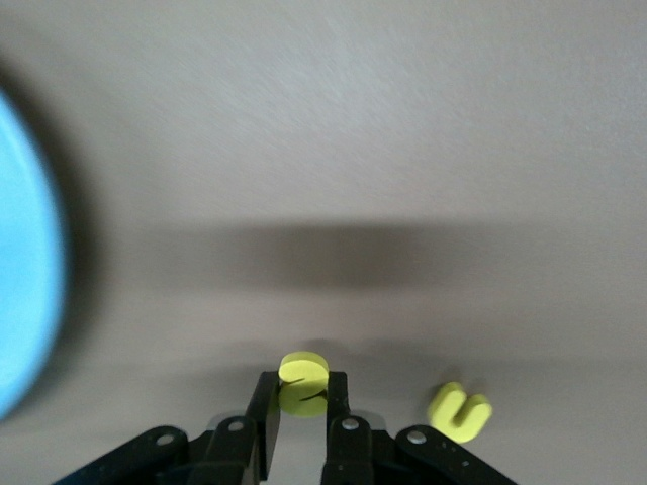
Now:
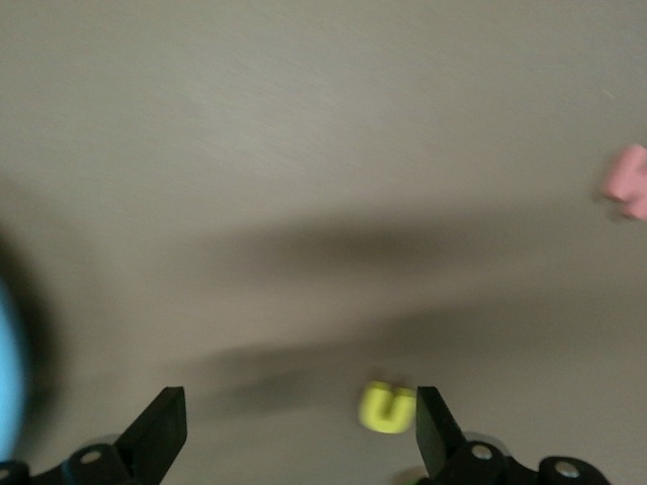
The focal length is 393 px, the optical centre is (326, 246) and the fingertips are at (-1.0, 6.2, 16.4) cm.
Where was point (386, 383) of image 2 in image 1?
[462, 385]
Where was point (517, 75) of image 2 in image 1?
out of view
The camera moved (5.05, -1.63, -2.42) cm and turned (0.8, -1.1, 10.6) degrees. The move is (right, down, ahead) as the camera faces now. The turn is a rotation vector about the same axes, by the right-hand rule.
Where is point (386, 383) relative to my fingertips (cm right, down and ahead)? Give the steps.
Same point in image 1: (462, 385)
Lens distortion: small
Without the rotation = (462, 385) rotated by (-0.8, 1.1, -10.6) degrees = (495, 364)
Shift in x = 495 - 386 = 109 px
Pixels from centre = 495 - 326 = 169 px
Depth = (focal length * move right - pixels from centre * move ahead) / shift = (393 * 5.05 - 169 * (-2.42)) / 109 = (1984.65 - (-408.98)) / 109 = 2393.63 / 109 = 22.0 cm
Right of the camera = (x - centre x) * depth / focal length = (386 - 326) * 22.0 / 393 = 3.4 cm
Down from the camera = (y - centre y) * depth / focal length = (383 - 246) * 22.0 / 393 = 7.7 cm
From the fingertips = (right, down, depth) - fingertips = (3.4, 7.7, 22.0) - (-1.0, 6.2, 16.4) = (4.4, 1.5, 5.6) cm
Between the fingers? no
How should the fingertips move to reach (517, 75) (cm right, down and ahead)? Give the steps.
Same point in image 1: out of view, so can't triangulate
Depth: about 18.4 cm
Right of the camera = (x - centre x) * depth / focal length = (517 - 326) * 18.4 / 393 = 8.9 cm
Down from the camera = (y - centre y) * depth / focal length = (75 - 246) * 18.4 / 393 = -8.0 cm
From the fingertips = (right, down, depth) - fingertips = (8.9, -8.0, 18.4) - (-1.0, 6.2, 16.4) = (9.9, -14.2, 2.0) cm
Between the fingers? no
